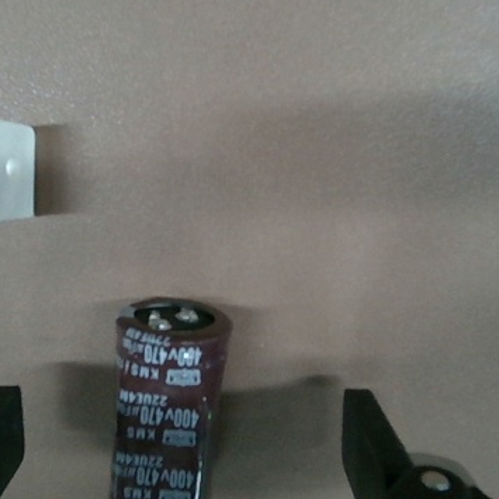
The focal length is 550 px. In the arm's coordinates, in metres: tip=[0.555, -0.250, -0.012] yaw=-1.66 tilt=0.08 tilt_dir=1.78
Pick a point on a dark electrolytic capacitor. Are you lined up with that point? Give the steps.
Dark electrolytic capacitor: pixel (170, 340)
Going straight down, the gripper lands at: (182, 418)
Gap right in the picture: about 0.003 m
Gap up in the picture: about 0.036 m
Picture right, in the arm's axes = (cos(yaw), sin(yaw)) = (cos(-1.66), sin(-1.66)) = (-0.089, -0.996)
Picture up, in the arm's axes = (-sin(yaw), cos(yaw)) = (0.996, -0.089)
Move = gap right * picture right + gap up * picture up = 0.003 * (-0.089, -0.996) + 0.036 * (0.996, -0.089) = (0.036, -0.006) m
Target = tip + move = (0.555, -0.250) + (0.036, -0.006) = (0.591, -0.256) m
Length of the move = sqrt(0.036^2 + (-0.006)^2) = 0.036 m
Lined up (within 0.02 m)? 0.036 >= 0.02, so no
